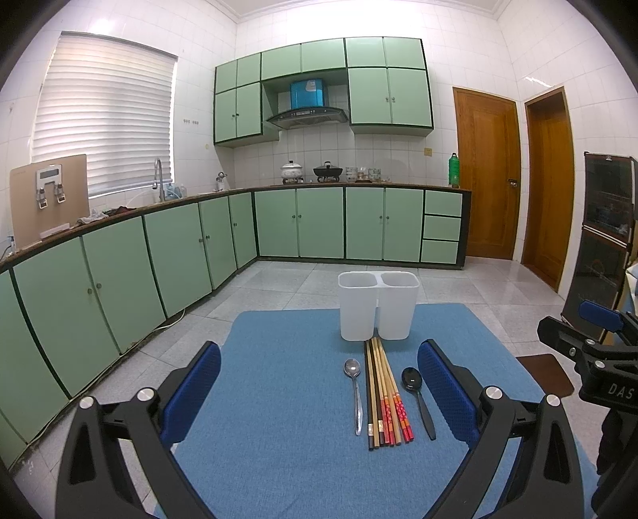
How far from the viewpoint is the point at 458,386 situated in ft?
0.239

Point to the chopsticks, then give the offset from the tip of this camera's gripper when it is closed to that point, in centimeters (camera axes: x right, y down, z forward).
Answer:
(385, 395), offset (10.3, 15.6, 20.1)

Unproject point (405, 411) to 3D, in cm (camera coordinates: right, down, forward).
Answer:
(12.6, 20.3, 29.6)

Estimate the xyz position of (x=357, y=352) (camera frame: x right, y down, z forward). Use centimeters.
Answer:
(7.3, 15.3, 44.1)

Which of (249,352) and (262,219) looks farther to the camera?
(262,219)

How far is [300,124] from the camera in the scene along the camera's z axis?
7.682ft

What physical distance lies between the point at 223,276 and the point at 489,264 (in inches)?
106.99

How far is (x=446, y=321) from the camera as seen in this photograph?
50.8 cm

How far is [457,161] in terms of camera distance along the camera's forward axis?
1.880 metres

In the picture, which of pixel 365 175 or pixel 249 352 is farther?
pixel 365 175

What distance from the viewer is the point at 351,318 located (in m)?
0.446

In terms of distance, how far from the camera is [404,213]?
2.053 meters

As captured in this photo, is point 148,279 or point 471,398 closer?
point 471,398

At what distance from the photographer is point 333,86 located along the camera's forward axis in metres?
2.171

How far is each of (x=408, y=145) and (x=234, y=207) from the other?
190.3 centimetres

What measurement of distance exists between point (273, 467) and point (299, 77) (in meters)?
2.803

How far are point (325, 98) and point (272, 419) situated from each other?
9.090 feet

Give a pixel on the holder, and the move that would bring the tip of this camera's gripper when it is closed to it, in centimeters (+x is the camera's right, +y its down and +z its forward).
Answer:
(378, 306), offset (11.1, 3.0, 31.1)

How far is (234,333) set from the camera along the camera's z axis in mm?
509
